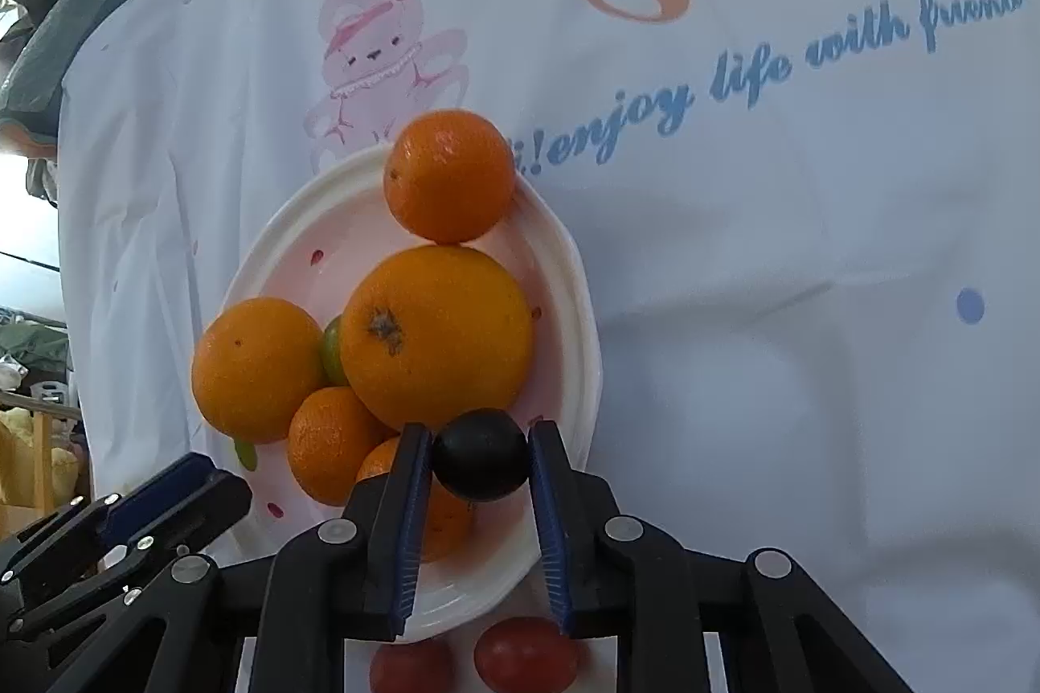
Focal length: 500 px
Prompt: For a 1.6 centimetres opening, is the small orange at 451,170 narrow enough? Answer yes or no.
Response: No.

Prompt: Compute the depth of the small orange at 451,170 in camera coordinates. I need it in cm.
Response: 14.1

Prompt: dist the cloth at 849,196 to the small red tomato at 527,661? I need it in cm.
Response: 16.9

